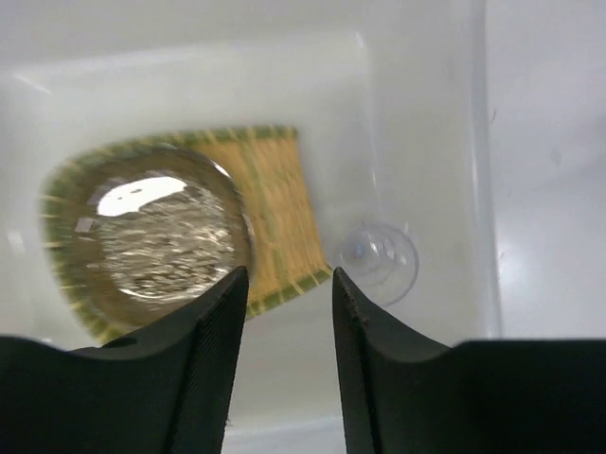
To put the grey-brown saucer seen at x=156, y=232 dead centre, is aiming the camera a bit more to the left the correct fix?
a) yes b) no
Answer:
a) yes
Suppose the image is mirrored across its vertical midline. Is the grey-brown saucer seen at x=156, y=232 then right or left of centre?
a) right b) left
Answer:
a) right
